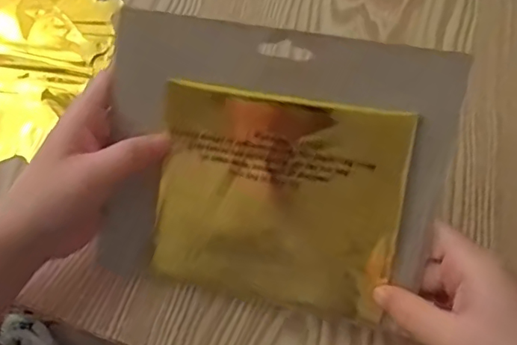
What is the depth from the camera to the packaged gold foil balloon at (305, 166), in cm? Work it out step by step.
Opposite edges: (113, 109), (453, 157)
Physical span across the line of sight ~ 19.7 cm
Apparent span = sqrt((453 - 113)**2 + (157 - 109)**2) = 343 px
Focal length ~ 530 px
Distance = focal length * physical span / apparent span = 530 * 19.7 / 343 = 30.4 cm
